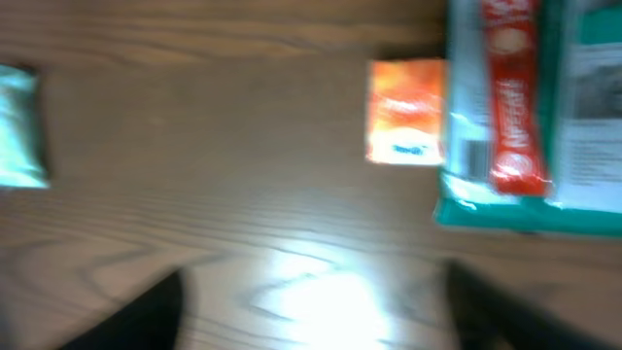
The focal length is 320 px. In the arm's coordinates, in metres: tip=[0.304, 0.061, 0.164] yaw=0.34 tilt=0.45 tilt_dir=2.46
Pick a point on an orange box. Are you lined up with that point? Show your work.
Orange box: pixel (406, 84)
Going straight down, the gripper lands at: (360, 205)
Gap right in the picture ≈ 0.035 m
Gap up in the picture ≈ 0.092 m
Picture right, in the arm's axes = (cos(yaw), sin(yaw)) = (cos(0.34), sin(0.34)) = (0.943, 0.333)
Picture up, in the arm's axes = (-sin(yaw), cos(yaw)) = (-0.333, 0.943)
Move = gap right × picture right + gap up × picture up = 0.035 × (0.943, 0.333) + 0.092 × (-0.333, 0.943) = (0.002, 0.098) m
New position = tip + move = (0.304, 0.061) + (0.002, 0.098) = (0.306, 0.159) m
Length of the move = √(0.002² + 0.098²) = 0.098 m
Lined up (within 0.02 m)? 0.098 ≥ 0.02, so no
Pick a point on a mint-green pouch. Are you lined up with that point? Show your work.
Mint-green pouch: pixel (22, 171)
Going straight down, the gripper lands at: (360, 205)
Gap right in the picture ≈ -0.339 m
Gap up in the picture ≈ 0.026 m
Picture right, in the arm's axes = (cos(yaw), sin(yaw)) = (cos(0.34), sin(0.34)) = (0.943, 0.333)
Picture up, in the arm's axes = (-sin(yaw), cos(yaw)) = (-0.333, 0.943)
Move = gap right × picture right + gap up × picture up = -0.339 × (0.943, 0.333) + 0.026 × (-0.333, 0.943) = (-0.328, -0.088) m
New position = tip + move = (0.304, 0.061) + (-0.328, -0.088) = (-0.024, -0.027) m
Length of the move = √((-0.328)² + (-0.088)²) = 0.340 m
Lined up (within 0.02 m)? 0.340 ≥ 0.02, so no
